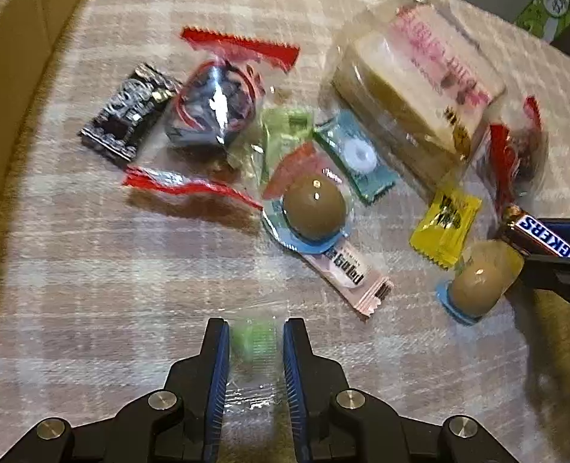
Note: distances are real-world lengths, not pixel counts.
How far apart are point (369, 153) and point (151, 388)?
14.2 cm

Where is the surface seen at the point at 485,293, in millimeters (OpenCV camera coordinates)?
(96, 29, 156)

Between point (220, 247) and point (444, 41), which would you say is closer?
point (220, 247)

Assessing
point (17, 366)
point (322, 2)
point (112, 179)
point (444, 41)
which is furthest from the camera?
point (322, 2)

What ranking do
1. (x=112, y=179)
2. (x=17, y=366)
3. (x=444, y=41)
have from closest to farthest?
(x=17, y=366) < (x=112, y=179) < (x=444, y=41)

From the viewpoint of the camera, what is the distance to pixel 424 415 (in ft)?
0.478

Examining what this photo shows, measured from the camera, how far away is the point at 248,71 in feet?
0.456

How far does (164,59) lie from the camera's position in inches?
6.55

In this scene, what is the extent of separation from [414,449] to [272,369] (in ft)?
0.246

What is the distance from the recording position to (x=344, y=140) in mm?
174

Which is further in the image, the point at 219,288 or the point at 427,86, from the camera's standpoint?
the point at 427,86

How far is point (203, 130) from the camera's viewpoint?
0.434 feet

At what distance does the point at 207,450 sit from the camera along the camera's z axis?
6.7cm

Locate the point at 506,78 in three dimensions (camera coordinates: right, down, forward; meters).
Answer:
(0.191, -0.129, 0.255)

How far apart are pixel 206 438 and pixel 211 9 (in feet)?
0.694

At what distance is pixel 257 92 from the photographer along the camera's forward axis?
0.460 ft

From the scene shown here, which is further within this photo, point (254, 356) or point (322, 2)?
point (322, 2)

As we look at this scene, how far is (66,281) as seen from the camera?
4.85 inches

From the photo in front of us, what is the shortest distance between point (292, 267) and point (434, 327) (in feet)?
0.246

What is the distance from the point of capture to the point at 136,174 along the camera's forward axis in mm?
133

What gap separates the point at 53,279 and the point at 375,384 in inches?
5.40

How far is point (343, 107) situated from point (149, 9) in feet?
0.407

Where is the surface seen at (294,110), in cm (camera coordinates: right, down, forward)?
(0.5, -5.9, 17.5)
